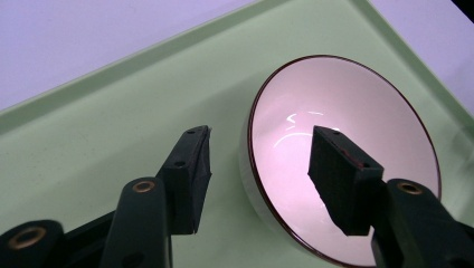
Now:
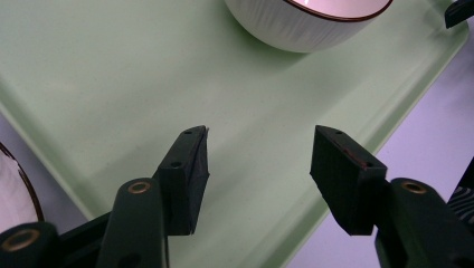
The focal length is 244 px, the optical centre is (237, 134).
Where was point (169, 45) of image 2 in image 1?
hidden
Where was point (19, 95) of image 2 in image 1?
out of view
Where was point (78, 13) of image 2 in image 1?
[86, 196]
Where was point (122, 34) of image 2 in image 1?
hidden
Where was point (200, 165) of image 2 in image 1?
on the gripper
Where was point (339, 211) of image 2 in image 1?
on the gripper
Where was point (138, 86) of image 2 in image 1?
out of view
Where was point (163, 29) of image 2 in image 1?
hidden
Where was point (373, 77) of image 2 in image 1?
hidden
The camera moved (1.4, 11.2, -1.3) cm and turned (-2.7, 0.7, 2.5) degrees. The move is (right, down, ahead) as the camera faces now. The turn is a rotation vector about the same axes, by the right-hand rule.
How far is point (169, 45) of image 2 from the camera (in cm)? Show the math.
Same point in image 1: hidden, so can't triangulate
Depth ≈ 16.8 cm
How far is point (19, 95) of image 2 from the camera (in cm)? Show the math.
Same point in image 1: out of view, so can't triangulate
Depth ≈ 13.4 cm
